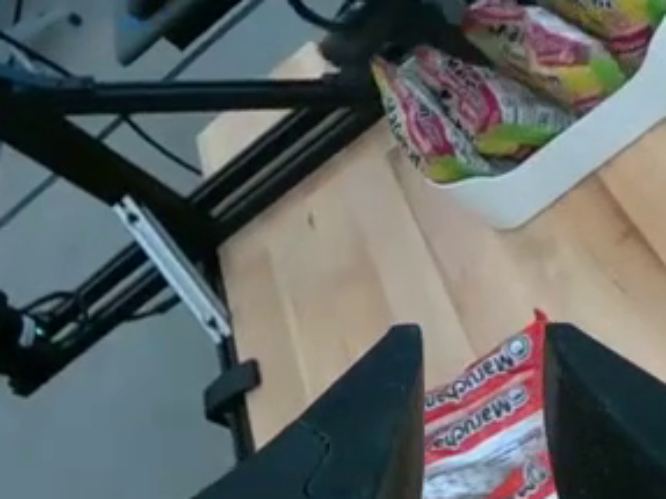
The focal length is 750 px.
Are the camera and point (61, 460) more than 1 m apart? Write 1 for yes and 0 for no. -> 1
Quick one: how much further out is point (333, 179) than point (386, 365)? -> 0.61 m.
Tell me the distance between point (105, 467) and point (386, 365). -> 2.13 m.
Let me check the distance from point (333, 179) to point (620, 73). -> 0.30 m.
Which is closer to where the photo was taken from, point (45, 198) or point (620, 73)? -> Point (620, 73).
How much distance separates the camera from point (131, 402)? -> 2.13 m.
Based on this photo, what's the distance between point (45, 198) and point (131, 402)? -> 1.34 m.
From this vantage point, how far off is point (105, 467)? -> 2.06 m.
